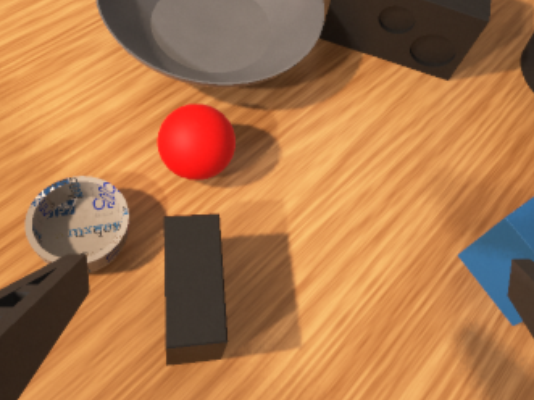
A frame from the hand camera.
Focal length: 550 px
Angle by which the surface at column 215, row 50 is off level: 0°
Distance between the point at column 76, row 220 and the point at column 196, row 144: 7.4 cm
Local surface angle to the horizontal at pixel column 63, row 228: 0°
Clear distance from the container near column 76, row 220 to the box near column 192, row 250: 1.8 cm
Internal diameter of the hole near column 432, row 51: 3.2 cm
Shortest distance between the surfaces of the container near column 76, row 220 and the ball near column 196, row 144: 2.8 cm
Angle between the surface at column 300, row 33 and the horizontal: 42°
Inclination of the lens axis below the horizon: 64°
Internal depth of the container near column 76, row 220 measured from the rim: 1.6 cm
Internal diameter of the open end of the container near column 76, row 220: 4.1 cm
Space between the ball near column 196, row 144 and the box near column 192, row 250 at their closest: 3.2 cm
